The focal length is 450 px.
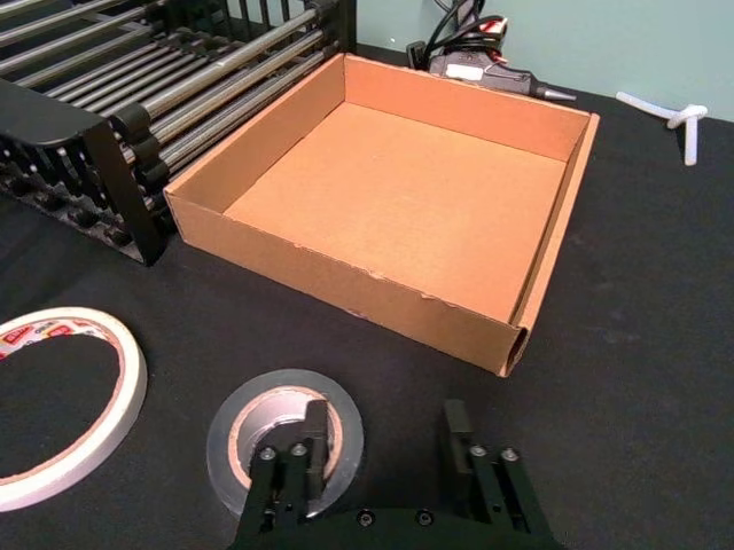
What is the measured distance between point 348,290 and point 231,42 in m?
0.32

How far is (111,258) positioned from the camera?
26.5cm

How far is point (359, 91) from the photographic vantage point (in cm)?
37.2

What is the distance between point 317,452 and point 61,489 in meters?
0.11

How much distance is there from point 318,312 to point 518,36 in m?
0.33

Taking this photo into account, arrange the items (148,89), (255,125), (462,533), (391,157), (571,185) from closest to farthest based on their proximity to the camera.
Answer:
(462,533) < (571,185) < (255,125) < (391,157) < (148,89)

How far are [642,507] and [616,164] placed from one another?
24.6 cm

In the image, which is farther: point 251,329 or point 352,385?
point 251,329

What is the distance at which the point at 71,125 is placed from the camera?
19.6 centimetres

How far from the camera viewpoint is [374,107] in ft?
1.23

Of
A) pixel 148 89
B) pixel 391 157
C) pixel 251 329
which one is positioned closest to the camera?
pixel 251 329

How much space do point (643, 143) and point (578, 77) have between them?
0.09 metres

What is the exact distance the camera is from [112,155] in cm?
21.1

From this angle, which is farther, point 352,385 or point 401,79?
point 401,79

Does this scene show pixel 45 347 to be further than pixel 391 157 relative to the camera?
No

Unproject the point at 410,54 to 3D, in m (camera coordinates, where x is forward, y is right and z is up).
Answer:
(0.413, 0.037, 0.209)

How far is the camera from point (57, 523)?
0.563ft

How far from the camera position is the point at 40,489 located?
0.17 meters

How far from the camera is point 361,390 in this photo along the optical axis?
0.21 m

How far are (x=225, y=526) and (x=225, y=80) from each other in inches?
10.05

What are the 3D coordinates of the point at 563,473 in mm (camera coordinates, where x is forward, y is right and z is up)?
(185, 80, -80)

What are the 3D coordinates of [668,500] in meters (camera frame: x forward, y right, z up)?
(0.179, 0.119, -0.088)

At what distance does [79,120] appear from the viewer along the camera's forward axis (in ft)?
0.65
